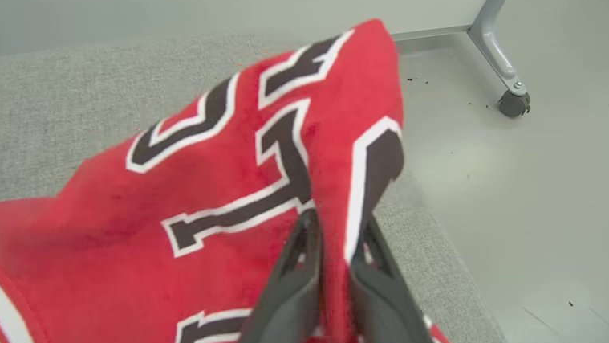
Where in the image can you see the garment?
(70,220)

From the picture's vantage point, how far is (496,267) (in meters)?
0.676

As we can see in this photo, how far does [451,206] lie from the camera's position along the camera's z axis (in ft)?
2.408

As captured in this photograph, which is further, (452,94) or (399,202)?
(452,94)

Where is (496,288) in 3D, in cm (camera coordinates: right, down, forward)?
(32.8, 20.1, 65.5)

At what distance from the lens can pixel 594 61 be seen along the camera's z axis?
102.6cm

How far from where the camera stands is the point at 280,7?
628 millimetres

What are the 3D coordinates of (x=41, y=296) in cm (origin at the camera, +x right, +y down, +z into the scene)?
(-11.4, 5.4, 17.0)

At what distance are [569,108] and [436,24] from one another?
0.404 m

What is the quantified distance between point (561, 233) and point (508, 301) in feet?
0.640

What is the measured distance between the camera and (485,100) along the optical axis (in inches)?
35.30

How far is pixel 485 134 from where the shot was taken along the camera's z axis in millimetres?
841

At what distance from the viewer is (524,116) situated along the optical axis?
882mm

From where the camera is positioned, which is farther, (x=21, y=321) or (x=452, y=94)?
(x=452, y=94)

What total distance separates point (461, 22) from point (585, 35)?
0.526m

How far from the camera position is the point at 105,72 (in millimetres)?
280

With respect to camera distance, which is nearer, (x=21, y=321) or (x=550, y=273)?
(x=21, y=321)

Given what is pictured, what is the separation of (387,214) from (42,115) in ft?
0.749
